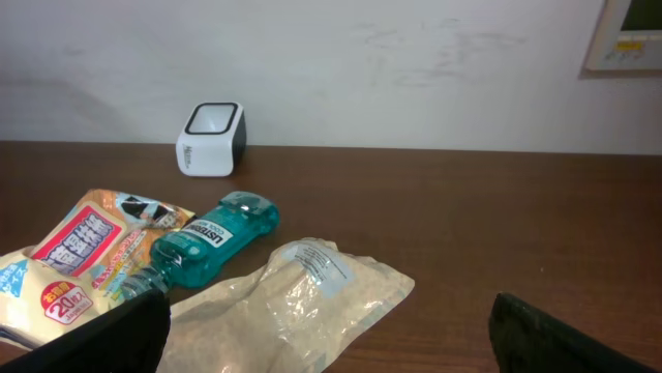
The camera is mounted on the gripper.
The axial distance from the jaws to the bottle is 8 in.
The lateral offset of the bottle from the gripper fingertips is 5 in to the left.
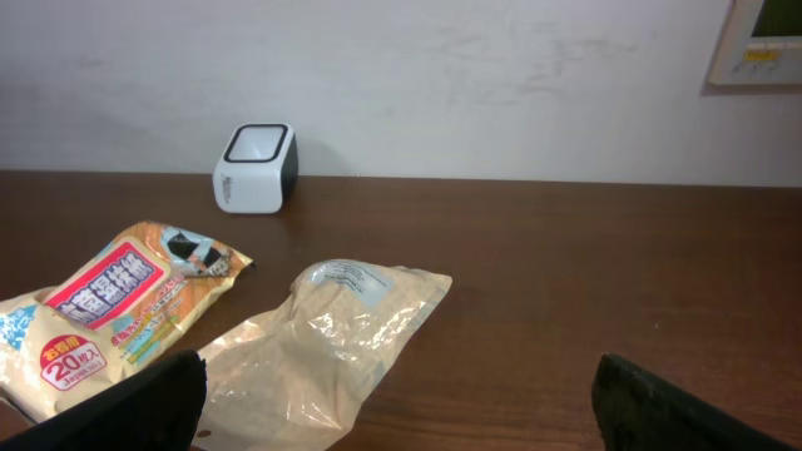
The axial distance from the jaws to the yellow snack bag at (90, 327) is 7 in.
The lateral offset of the white packet at (298, 363) from the gripper fingertips is 3 in to the left.
